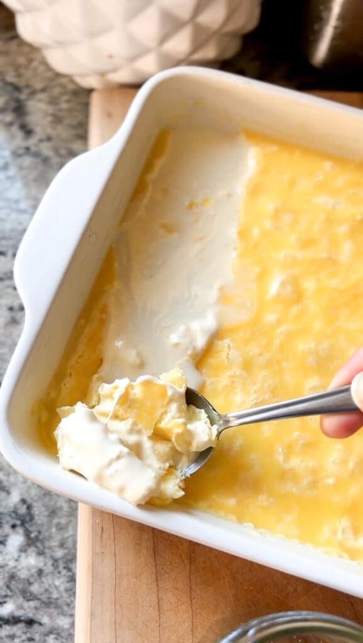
Determine whether point 163,145 or the scoop of clotted cream is closer to the camera.
(A) point 163,145
(B) the scoop of clotted cream
(B) the scoop of clotted cream
how about the scalloped dish handle at 60,225, is it farther than 10 in from the camera
(A) Yes
(B) No
(A) Yes
What depth would a depth sensor at the camera report for the metal spoon?
(A) 36.5 in
(B) 19.9 in
(C) 66.9 in
(B) 19.9 in
How much distance separates the camera from point 4,25?
(A) 28.0 in
(B) 18.0 in
(A) 28.0 in
